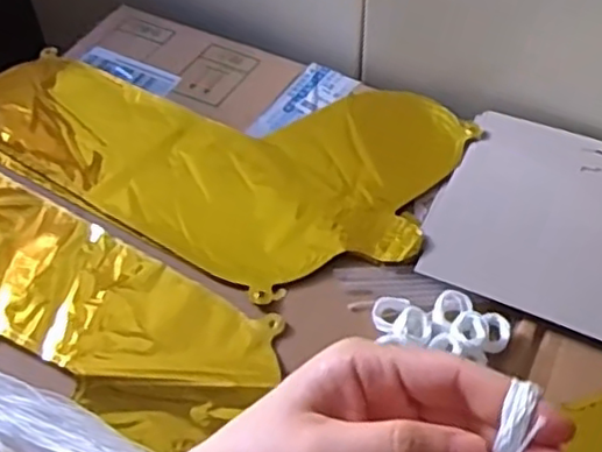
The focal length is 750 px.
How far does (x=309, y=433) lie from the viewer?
0.784ft

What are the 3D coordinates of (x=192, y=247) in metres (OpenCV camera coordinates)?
(-0.080, 0.016, 0.557)

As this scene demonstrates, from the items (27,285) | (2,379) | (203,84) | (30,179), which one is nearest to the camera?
(2,379)

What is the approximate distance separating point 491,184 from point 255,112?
212mm

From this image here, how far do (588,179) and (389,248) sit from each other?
6.88 inches

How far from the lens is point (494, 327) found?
1.644 feet

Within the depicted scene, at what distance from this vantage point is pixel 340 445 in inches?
9.13

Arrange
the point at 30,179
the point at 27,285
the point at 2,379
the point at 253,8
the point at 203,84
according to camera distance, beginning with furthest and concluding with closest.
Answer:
the point at 253,8 > the point at 203,84 > the point at 30,179 > the point at 27,285 > the point at 2,379

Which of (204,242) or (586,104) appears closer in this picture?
(204,242)

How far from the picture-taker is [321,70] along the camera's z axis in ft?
2.29

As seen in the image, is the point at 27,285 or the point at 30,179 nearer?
the point at 27,285

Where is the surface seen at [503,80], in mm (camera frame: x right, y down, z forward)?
(190, -136, 704)

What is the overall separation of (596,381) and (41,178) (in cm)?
44.1

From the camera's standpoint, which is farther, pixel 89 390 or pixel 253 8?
pixel 253 8

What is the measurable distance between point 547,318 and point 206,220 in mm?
258

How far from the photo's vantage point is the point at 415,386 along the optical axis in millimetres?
248

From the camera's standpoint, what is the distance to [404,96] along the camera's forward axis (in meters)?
0.68

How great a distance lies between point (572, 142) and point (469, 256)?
0.16 meters

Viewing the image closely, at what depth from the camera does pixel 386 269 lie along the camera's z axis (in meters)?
0.54

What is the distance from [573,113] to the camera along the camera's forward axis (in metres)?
0.70

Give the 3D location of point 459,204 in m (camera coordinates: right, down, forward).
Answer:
(0.121, -0.016, 0.572)

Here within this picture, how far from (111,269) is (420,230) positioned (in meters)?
0.23

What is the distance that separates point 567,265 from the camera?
538mm
